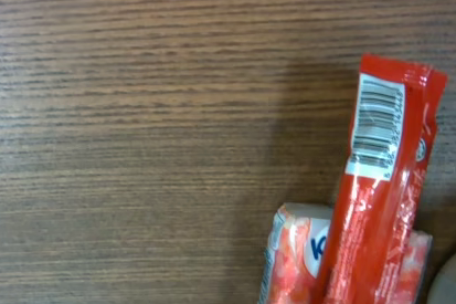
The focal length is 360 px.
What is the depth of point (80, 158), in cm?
14.6
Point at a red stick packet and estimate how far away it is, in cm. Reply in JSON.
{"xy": [392, 127], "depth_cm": 11.2}
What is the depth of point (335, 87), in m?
0.140
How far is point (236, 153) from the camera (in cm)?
14.6
